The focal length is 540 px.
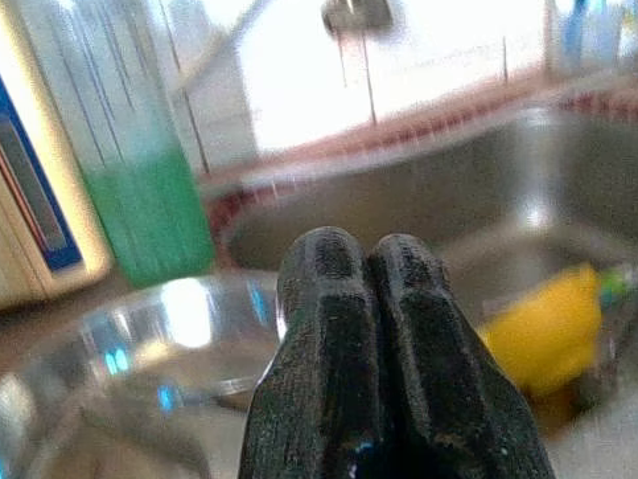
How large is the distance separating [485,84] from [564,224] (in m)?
0.192

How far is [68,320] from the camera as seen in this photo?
0.308 meters

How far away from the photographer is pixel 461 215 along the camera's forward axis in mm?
559

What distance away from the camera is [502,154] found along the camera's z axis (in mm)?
554

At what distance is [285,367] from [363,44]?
528 mm

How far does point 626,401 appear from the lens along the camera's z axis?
18.5 centimetres

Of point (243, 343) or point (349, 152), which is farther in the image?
point (349, 152)

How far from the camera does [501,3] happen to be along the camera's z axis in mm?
615

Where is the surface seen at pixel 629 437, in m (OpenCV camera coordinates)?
(0.102, 0.065, 0.173)

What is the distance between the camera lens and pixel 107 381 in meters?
0.240

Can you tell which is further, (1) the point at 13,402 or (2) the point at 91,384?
(2) the point at 91,384

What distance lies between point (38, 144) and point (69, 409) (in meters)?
0.139

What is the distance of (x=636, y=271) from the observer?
1.654ft

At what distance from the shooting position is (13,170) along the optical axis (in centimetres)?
27.8

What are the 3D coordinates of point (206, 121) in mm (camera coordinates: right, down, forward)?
(-104, -110, 496)

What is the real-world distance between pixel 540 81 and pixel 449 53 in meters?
0.112

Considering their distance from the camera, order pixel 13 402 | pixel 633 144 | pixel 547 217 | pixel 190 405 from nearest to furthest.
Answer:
pixel 13 402 → pixel 190 405 → pixel 633 144 → pixel 547 217

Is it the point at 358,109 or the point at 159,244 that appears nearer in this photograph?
the point at 159,244

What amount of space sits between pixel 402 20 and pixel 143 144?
0.368 m

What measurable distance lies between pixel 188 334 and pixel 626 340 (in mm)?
377

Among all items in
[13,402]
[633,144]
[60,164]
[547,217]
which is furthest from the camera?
[547,217]

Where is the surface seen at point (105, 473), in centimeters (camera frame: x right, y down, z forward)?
(-8.3, 9.1, 20.9)

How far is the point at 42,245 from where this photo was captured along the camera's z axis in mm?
298
